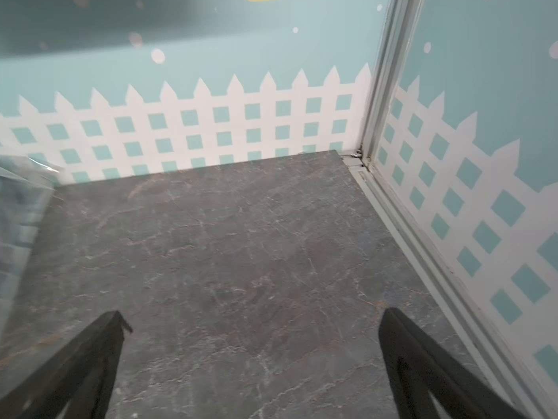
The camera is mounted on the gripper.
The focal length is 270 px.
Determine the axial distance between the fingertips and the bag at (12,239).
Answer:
Still 23.0 cm.
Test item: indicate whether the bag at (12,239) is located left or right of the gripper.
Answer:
Easy: left.
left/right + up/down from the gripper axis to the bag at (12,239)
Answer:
Go 33.3 cm left and 14.4 cm down.
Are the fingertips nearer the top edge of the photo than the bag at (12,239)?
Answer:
No.
